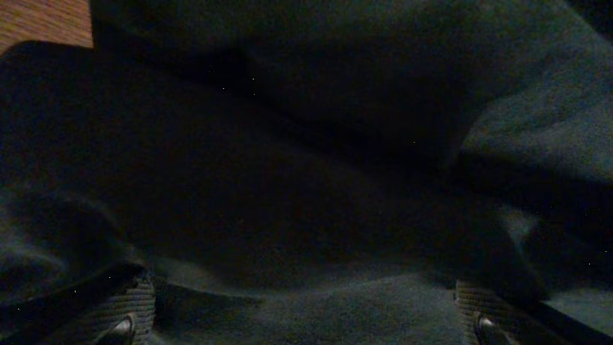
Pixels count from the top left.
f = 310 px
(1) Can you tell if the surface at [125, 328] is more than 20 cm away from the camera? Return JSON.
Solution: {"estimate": false}
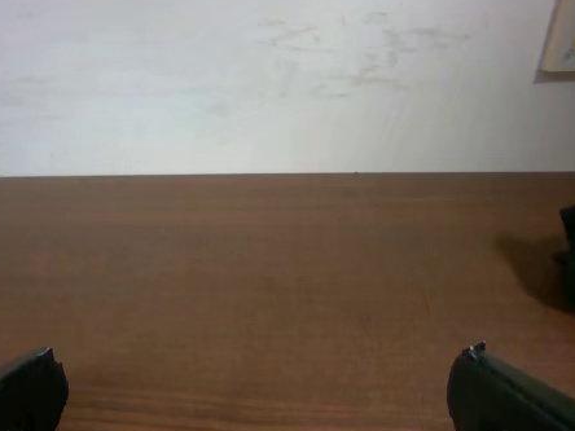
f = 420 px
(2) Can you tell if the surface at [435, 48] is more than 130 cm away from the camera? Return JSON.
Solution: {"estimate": false}
